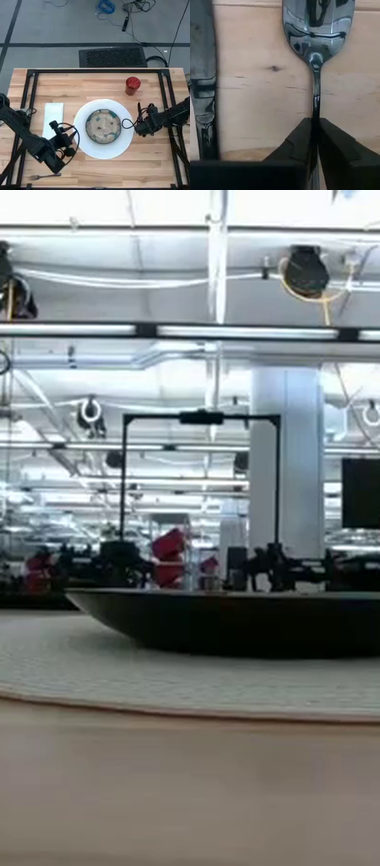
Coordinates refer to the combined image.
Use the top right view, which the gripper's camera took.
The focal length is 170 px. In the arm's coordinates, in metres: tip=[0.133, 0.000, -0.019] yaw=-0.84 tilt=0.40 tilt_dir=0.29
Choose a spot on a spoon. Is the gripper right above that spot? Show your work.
Spoon: at (315, 31)
Going straight down, the gripper lands at: (313, 125)
Gap right in the image ≈ -0.002 m
Gap up in the image ≈ 0.055 m
Image right, in the arm's axes = (cos(yaw), sin(yaw)) = (cos(-0.84), sin(-0.84)) = (0.667, -0.745)
Image up, in the arm's axes = (-sin(yaw), cos(yaw)) = (0.745, 0.667)
Move = gap right × image right + gap up × image up = -0.002 × (0.667, -0.745) + 0.055 × (0.745, 0.667) = (0.040, 0.038) m
Target = tip + move = (0.133, 0.000) + (0.040, 0.038) = (0.173, 0.038) m
Length of the move = √(0.040² + 0.038²) = 0.055 m
Lined up (within 0.02 m)? 0.055 ≥ 0.02, so no
